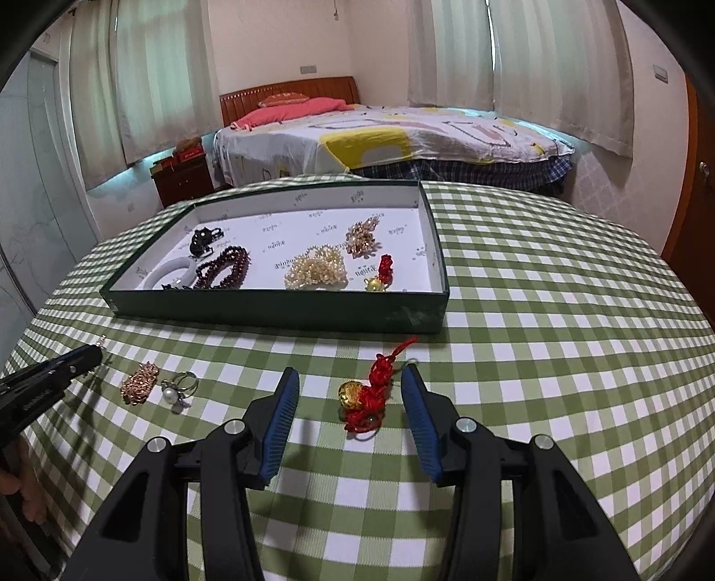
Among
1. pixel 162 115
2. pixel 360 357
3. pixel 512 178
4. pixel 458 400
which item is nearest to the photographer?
pixel 458 400

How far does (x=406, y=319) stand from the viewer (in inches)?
6.38

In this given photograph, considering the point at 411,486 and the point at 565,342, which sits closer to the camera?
the point at 411,486

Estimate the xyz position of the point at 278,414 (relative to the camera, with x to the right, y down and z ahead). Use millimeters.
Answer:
(-24, 37, 87)

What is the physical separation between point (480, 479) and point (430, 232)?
203mm

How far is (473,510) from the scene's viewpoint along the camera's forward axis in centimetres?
4.4

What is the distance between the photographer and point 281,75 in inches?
71.17

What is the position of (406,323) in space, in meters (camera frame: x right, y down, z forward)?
(0.036, 0.010, 0.165)

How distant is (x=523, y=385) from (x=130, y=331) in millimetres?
321

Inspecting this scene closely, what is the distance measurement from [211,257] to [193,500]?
0.249 m

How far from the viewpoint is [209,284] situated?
233 millimetres

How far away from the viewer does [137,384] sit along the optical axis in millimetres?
148

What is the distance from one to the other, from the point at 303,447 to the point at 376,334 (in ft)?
0.278

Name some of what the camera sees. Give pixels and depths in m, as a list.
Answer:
- green tray (277, 311): 0.173 m
- gold bell (351, 395): 0.134 m
- wooden nightstand (183, 181): 1.662 m
- bed (402, 139): 0.531 m

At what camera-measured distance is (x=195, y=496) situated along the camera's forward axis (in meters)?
0.101

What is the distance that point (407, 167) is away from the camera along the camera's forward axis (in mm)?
573

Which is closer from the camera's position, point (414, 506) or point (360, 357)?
point (414, 506)

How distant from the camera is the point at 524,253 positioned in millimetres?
232
